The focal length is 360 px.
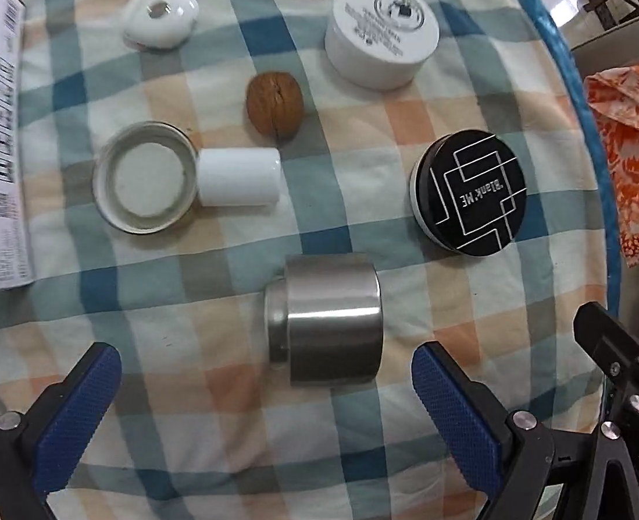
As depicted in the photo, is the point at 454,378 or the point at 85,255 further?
the point at 85,255

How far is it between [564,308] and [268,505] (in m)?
0.269

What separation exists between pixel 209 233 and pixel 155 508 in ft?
0.749

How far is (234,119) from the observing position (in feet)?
0.707

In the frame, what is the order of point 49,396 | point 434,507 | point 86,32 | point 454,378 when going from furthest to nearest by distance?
point 434,507 → point 86,32 → point 454,378 → point 49,396

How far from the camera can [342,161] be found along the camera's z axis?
0.220 metres

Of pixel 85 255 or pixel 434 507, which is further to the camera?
pixel 434 507

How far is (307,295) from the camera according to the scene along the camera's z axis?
0.168 metres

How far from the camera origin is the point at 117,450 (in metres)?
0.212

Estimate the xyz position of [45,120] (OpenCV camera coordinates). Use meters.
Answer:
(-0.208, -0.107, 0.200)

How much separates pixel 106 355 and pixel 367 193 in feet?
0.574

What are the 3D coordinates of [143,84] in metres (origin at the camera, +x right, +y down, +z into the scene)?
(-0.121, -0.124, 0.207)

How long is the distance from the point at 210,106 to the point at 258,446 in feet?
0.759

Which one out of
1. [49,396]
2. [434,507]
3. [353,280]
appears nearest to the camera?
[49,396]

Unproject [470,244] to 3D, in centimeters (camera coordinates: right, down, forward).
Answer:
(9.3, -0.8, 20.6)

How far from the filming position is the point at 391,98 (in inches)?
8.54

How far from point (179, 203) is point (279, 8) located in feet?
0.525

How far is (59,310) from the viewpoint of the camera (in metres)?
0.205

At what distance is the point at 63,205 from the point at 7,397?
0.181 m

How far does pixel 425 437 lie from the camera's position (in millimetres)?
228

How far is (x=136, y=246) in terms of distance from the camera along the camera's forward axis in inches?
8.30

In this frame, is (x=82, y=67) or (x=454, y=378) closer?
(x=454, y=378)

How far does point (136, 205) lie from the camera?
201mm
